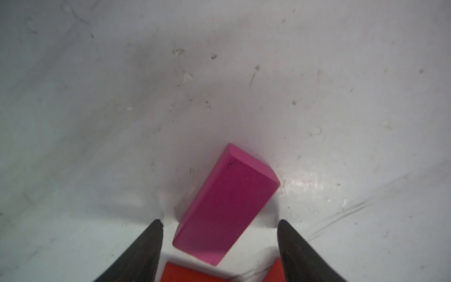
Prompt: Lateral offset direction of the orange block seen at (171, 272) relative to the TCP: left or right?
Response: left

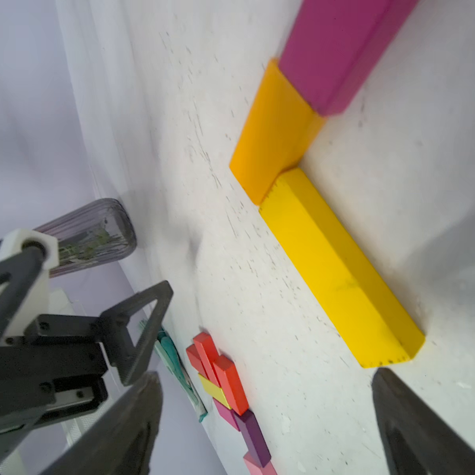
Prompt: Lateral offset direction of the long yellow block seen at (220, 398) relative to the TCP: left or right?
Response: left

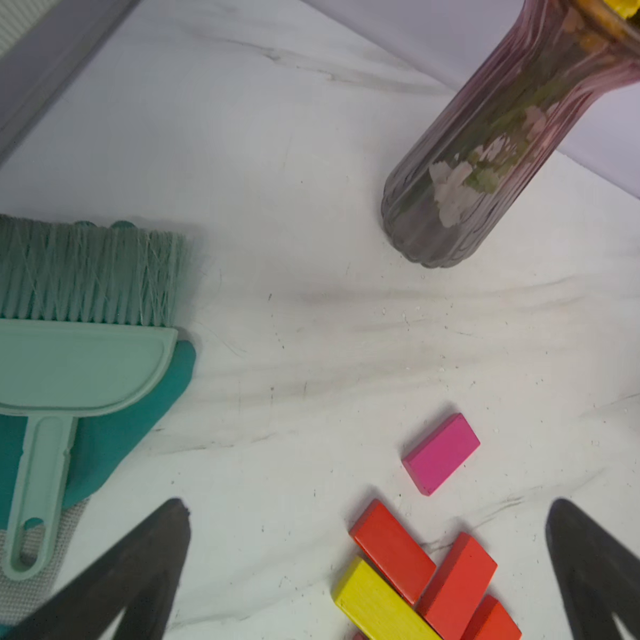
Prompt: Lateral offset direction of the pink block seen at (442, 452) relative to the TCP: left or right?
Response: right

